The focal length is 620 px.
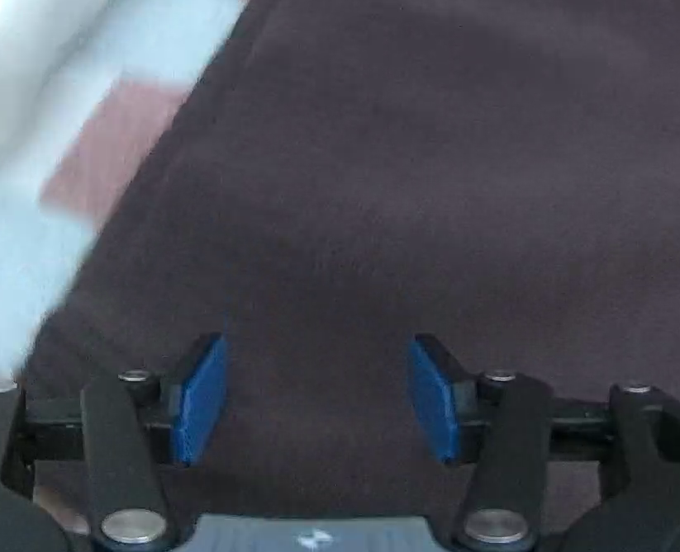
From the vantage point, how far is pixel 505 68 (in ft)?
0.823

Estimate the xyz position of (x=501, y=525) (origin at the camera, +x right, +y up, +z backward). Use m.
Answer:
(0.019, -0.029, -0.067)

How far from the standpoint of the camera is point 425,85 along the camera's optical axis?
0.244 metres

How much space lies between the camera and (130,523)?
6.5cm

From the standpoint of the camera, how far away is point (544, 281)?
208 millimetres

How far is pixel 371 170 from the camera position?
0.729 ft

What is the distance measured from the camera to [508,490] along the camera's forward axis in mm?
74

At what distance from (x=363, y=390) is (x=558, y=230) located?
0.091 meters

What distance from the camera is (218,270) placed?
20.2 centimetres

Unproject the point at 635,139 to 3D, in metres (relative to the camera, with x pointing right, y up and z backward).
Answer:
(0.128, 0.057, -0.240)

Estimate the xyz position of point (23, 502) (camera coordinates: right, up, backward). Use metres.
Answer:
(-0.038, -0.028, -0.064)

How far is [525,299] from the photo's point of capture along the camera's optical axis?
20.6cm

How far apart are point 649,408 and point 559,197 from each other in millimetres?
140

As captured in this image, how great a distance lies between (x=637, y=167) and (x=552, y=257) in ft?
0.213

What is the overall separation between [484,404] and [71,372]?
0.444 feet

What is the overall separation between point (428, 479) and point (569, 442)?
0.294ft

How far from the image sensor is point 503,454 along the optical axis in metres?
0.083
